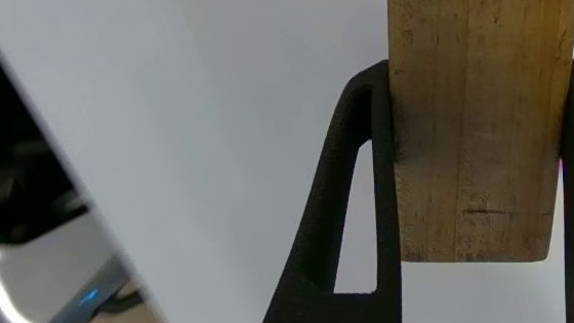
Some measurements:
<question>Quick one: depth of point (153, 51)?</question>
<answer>around 0.29 metres</answer>
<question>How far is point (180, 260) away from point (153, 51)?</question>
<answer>around 0.09 metres</answer>
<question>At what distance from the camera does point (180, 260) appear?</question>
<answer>around 0.31 metres</answer>
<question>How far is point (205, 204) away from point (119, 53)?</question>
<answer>around 0.07 metres</answer>
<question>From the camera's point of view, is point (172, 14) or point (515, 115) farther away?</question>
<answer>point (172, 14)</answer>
